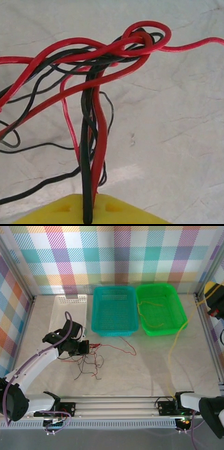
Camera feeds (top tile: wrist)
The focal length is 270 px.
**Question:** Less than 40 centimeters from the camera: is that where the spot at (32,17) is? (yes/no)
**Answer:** Yes

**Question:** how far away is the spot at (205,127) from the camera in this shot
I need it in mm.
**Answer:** 289 millimeters

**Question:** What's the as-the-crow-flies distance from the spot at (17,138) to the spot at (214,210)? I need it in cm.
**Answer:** 22.9 centimeters

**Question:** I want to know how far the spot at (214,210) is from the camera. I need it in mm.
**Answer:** 308 millimeters

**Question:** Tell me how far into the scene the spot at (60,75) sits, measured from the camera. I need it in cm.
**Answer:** 21.8 centimeters

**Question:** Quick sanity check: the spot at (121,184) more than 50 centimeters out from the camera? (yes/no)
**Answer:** No

